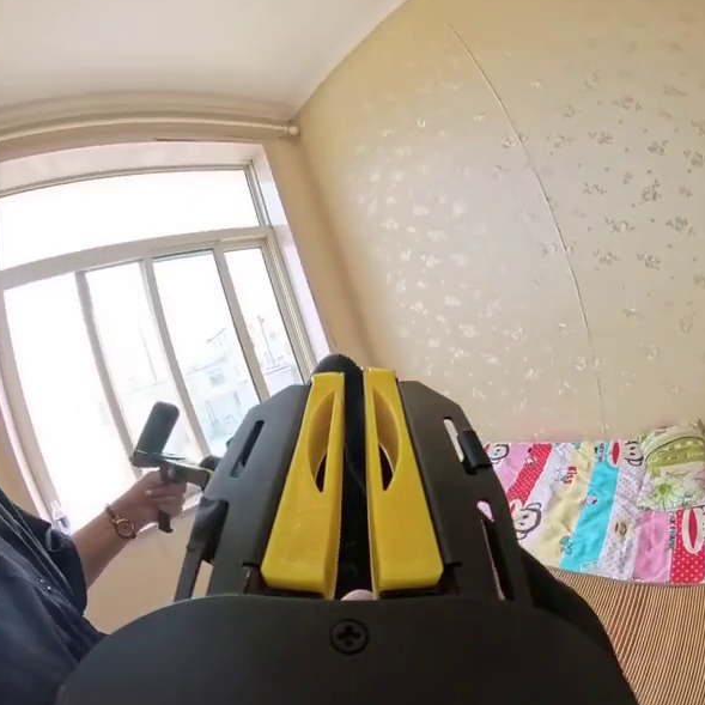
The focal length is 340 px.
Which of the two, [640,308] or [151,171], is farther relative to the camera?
[151,171]

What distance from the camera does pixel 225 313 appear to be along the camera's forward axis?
7.059 ft

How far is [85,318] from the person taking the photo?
159.6cm

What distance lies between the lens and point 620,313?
4.018 ft

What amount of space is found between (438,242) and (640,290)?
1.103 m

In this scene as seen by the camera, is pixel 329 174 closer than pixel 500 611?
No

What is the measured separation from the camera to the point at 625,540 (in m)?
0.777

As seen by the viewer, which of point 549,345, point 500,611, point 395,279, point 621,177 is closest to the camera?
point 500,611

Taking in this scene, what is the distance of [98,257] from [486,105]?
2.353 metres

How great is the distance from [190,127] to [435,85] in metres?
1.624

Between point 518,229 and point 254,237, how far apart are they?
1.789 meters

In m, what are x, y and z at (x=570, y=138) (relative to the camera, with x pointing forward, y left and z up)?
(1.180, -0.989, 0.994)

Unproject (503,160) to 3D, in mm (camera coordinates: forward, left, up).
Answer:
(1450, -751, 967)

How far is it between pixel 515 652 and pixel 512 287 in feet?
5.911

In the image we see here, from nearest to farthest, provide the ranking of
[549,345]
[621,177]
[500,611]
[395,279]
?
[500,611] → [621,177] → [549,345] → [395,279]

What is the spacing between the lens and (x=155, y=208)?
1.984 metres

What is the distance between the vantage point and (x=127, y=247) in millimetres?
1805

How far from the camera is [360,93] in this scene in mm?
1942

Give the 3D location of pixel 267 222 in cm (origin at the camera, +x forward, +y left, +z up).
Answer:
(246.9, 65.3, 101.5)

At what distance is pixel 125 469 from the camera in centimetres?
158.2

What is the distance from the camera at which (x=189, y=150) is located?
6.503 ft

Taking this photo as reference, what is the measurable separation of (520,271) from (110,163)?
257.3 centimetres

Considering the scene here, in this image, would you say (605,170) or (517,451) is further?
(517,451)
